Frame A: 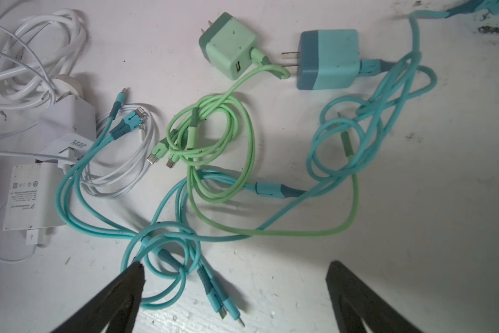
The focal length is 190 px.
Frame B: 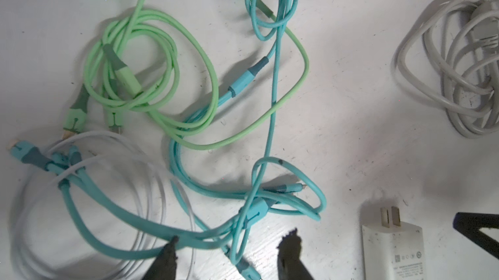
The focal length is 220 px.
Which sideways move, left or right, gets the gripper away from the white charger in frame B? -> left
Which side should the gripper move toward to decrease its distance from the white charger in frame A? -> left
